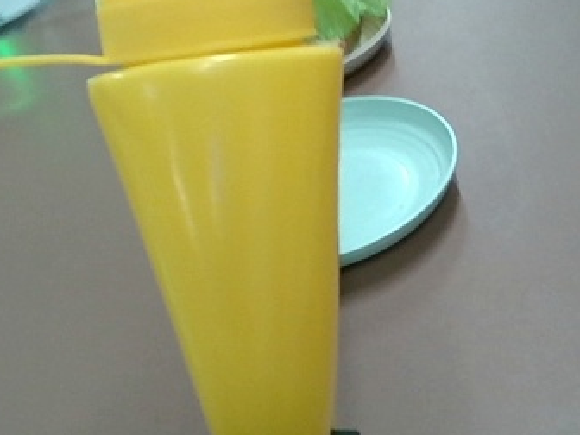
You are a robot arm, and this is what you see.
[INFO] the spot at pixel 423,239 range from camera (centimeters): 44
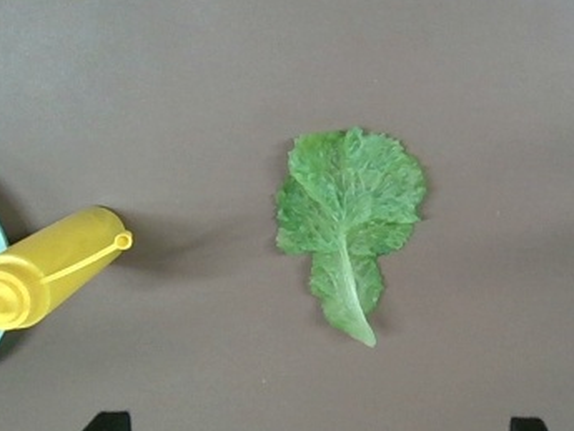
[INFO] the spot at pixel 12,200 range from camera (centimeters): 54
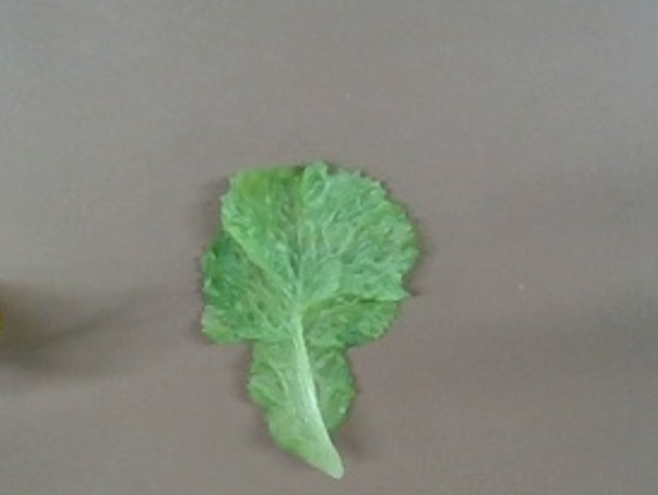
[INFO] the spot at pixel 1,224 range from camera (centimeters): 51
